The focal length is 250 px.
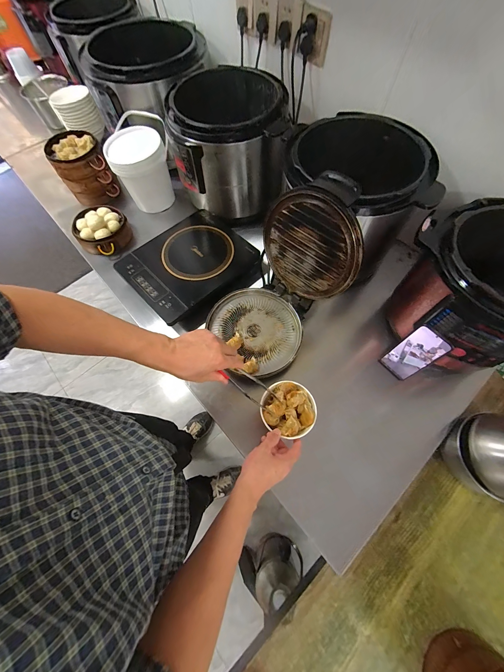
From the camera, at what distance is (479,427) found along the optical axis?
21.20 inches

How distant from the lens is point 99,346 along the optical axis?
1.223 ft

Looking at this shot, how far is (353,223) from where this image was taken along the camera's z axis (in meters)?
0.478

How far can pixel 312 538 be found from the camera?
516mm

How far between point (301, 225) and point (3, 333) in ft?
1.736

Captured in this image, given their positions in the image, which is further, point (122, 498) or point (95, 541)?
point (122, 498)

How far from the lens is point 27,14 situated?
104.6 centimetres

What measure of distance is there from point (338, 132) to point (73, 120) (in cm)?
105.1

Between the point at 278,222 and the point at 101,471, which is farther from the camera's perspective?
the point at 278,222

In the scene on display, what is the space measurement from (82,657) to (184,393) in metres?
1.296

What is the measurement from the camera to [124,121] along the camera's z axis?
31.39 inches

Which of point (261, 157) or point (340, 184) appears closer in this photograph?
point (340, 184)

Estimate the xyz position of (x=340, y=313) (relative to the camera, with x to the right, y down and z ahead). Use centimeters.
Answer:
(33.0, -8.4, 93.3)

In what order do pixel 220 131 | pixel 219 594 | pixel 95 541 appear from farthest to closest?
pixel 220 131 > pixel 219 594 > pixel 95 541

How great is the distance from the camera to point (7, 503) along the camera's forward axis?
198mm

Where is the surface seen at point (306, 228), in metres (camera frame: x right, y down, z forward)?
(0.117, -0.232, 0.540)

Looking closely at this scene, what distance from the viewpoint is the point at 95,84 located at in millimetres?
752

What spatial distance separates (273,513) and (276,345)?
98.5 cm

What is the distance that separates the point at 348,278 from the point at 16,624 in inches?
23.98

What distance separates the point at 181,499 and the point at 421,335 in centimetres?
59.5

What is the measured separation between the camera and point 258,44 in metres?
0.768

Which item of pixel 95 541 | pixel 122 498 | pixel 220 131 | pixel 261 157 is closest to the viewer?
pixel 95 541

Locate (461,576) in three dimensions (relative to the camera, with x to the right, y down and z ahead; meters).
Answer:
(0.439, 0.503, 0.523)
